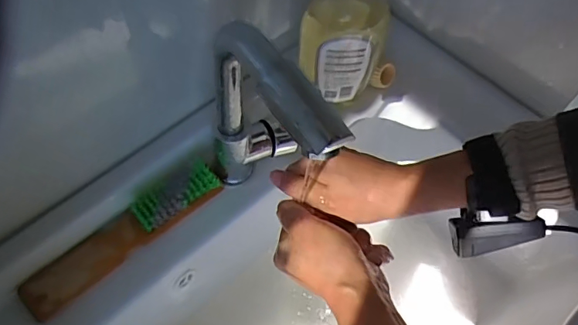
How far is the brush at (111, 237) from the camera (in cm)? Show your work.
Opposite edges: (27, 306), (211, 170)
True span across the line of sight: about 22.4 cm
Span in the image = sqrt((211 - 27)^2 + (306 - 170)^2) = 229 px
Focal length: about 470 px
Distance from the camera = focal length * true span / span in the image = 470 * 22.4 / 229 = 46.0 cm
